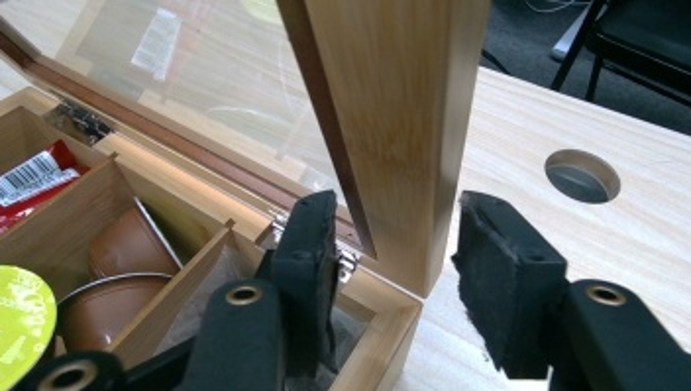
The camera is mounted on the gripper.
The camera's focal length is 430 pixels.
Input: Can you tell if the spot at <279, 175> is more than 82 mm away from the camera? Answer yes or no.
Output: yes
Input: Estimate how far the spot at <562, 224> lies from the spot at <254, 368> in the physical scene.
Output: 252 mm
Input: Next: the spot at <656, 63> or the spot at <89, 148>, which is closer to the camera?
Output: the spot at <89, 148>
